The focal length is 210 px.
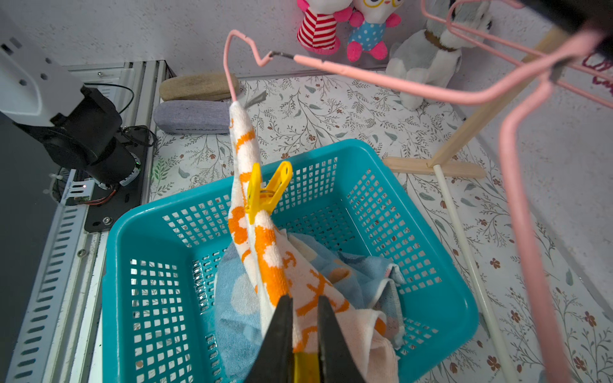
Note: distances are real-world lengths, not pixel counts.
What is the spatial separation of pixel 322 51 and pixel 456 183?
1.373ft

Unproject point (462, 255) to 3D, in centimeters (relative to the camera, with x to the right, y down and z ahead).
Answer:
(27.5, 10.9, 37.1)

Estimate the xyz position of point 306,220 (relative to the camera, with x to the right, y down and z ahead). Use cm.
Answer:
(0.5, 5.3, 37.7)

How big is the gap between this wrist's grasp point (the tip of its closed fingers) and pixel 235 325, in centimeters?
20.6

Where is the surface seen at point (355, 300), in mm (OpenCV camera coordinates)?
(63, 127, 259)

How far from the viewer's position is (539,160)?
444 mm

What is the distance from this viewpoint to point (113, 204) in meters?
0.351

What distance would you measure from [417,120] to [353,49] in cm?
23.8

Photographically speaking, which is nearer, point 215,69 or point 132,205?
point 132,205

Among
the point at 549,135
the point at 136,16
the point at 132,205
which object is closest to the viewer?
the point at 132,205

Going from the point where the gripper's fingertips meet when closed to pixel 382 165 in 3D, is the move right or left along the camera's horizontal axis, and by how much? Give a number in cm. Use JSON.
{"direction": "right", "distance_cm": 11.6}

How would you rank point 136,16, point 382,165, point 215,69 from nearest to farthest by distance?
point 382,165 → point 136,16 → point 215,69

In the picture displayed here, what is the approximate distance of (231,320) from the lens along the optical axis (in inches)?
9.32

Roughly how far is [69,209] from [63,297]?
13.3 cm

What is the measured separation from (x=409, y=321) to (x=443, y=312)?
4.6cm

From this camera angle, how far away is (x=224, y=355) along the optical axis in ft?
0.842

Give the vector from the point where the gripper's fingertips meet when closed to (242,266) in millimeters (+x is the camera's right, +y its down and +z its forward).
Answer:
(-77, 41, 172)

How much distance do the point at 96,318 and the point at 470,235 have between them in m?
0.603

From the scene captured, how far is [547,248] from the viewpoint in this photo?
1.292 ft

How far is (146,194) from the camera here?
1.227 ft

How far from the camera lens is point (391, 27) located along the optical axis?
578 millimetres

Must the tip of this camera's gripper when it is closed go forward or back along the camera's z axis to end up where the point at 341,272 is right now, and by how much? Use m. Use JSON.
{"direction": "forward", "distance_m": 0.174}

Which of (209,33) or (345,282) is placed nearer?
(345,282)

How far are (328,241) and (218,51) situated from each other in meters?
0.532

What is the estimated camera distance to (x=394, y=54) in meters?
0.546

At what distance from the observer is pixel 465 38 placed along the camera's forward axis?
0.421m

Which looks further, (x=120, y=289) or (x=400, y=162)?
(x=400, y=162)
